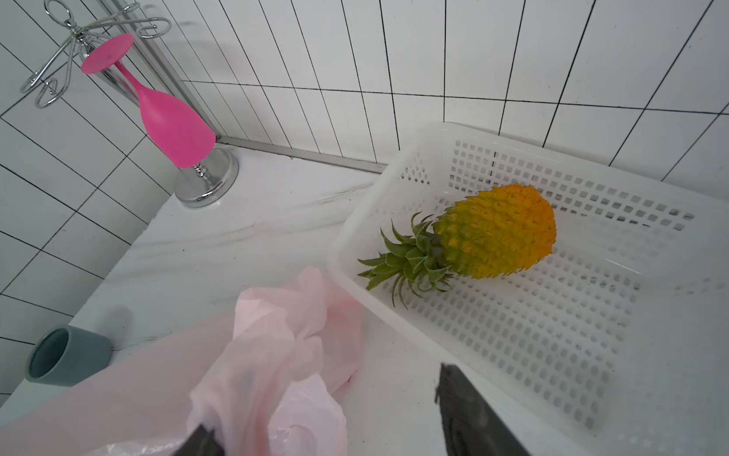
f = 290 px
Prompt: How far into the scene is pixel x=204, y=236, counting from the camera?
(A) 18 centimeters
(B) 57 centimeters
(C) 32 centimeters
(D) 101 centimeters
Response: (B) 57 centimeters

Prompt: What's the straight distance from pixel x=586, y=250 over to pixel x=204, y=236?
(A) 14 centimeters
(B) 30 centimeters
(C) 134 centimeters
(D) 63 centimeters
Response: (D) 63 centimeters

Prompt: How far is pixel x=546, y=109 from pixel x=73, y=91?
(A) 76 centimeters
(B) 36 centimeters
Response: (A) 76 centimeters

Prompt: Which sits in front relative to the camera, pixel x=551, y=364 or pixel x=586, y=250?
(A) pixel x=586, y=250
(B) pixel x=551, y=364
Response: (B) pixel x=551, y=364

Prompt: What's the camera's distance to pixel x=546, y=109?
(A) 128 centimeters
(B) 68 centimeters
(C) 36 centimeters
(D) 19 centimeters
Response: (C) 36 centimeters

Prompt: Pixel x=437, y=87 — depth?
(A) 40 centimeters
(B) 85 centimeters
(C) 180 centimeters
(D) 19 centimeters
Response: (A) 40 centimeters

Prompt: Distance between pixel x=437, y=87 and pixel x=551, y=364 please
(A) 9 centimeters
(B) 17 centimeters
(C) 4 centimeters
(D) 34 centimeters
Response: (D) 34 centimeters

